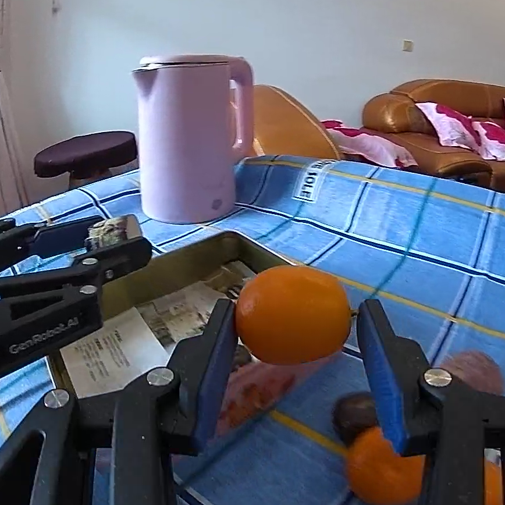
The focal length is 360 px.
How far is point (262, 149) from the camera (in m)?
1.115
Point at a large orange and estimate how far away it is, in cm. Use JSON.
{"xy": [292, 312], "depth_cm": 10.7}
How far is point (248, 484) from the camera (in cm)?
15.7
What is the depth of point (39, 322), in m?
0.105
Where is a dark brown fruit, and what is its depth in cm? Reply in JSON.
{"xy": [354, 412], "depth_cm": 18.5}
